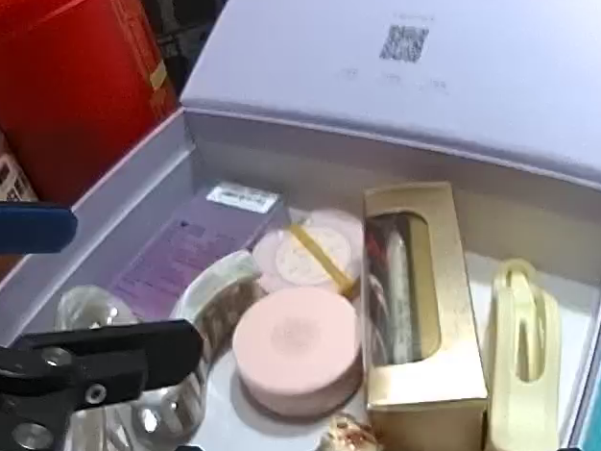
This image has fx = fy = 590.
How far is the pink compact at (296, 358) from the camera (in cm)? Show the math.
Real size: about 5.2 cm
Endpoints: (292, 287), (301, 417)
Size in the image = sqrt((301 - 292)^2 + (417 - 287)^2) = 130 px
Distance from the camera = focal length * real size / size in the image = 590 * 5.2 / 130 = 23.6 cm
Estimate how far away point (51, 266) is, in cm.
23.1
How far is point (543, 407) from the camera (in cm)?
17.9
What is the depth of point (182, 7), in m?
0.32
